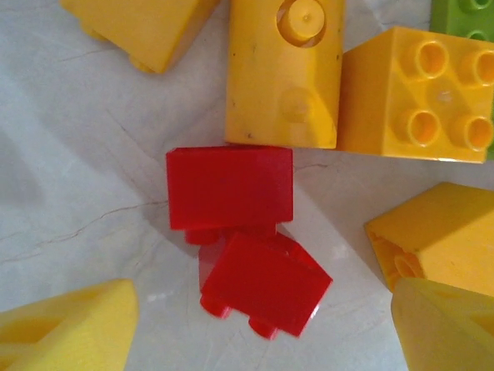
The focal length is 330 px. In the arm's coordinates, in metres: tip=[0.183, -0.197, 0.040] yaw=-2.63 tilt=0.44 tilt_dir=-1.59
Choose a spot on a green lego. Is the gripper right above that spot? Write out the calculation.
Green lego: pixel (471, 7)
Spot straight below the gripper: (264, 295)
Offset right in the picture ≈ 0.074 m
Offset up in the picture ≈ 0.088 m
Picture right, in the arm's axes = (cos(yaw), sin(yaw)) = (cos(-2.63), sin(-2.63)) = (-0.872, -0.490)
Picture up, in the arm's axes = (-sin(yaw), cos(yaw)) = (0.490, -0.872)
Move = offset right × picture right + offset up × picture up = 0.074 × (-0.872, -0.490) + 0.088 × (0.490, -0.872) = (-0.021, -0.113) m
Target = tip + move = (0.183, -0.197) + (-0.021, -0.113) = (0.162, -0.310) m
Distance to move = √((-0.021)² + (-0.113)²) = 0.115 m
Lined up (within 0.02 m)? 0.115 ≥ 0.02, so no
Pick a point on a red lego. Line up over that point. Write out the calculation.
Red lego: pixel (227, 187)
Spot straight below the gripper: (264, 295)
Offset right in the picture ≈ -0.012 m
Offset up in the picture ≈ 0.032 m
Picture right, in the arm's axes = (cos(yaw), sin(yaw)) = (cos(-2.63), sin(-2.63)) = (-0.872, -0.490)
Picture up, in the arm's axes = (-sin(yaw), cos(yaw)) = (0.490, -0.872)
Move = offset right × picture right + offset up × picture up = -0.012 × (-0.872, -0.490) + 0.032 × (0.490, -0.872) = (0.026, -0.022) m
Target = tip + move = (0.183, -0.197) + (0.026, -0.022) = (0.209, -0.219) m
Distance to move = √(0.026² + (-0.022)²) = 0.034 m
Lined up before moving (within 0.02 m)? 0.034 ≥ 0.02, so no
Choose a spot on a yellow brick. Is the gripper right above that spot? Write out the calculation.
Yellow brick: pixel (417, 87)
Spot straight below the gripper: (264, 295)
Offset right in the picture ≈ 0.034 m
Offset up in the picture ≈ 0.057 m
Picture right, in the arm's axes = (cos(yaw), sin(yaw)) = (cos(-2.63), sin(-2.63)) = (-0.872, -0.490)
Picture up, in the arm's axes = (-sin(yaw), cos(yaw)) = (0.490, -0.872)
Move = offset right × picture right + offset up × picture up = 0.034 × (-0.872, -0.490) + 0.057 × (0.490, -0.872) = (-0.002, -0.066) m
Target = tip + move = (0.183, -0.197) + (-0.002, -0.066) = (0.181, -0.263) m
Distance to move = √((-0.002)² + (-0.066)²) = 0.066 m
Lined up (within 0.02 m)? 0.066 ≥ 0.02, so no
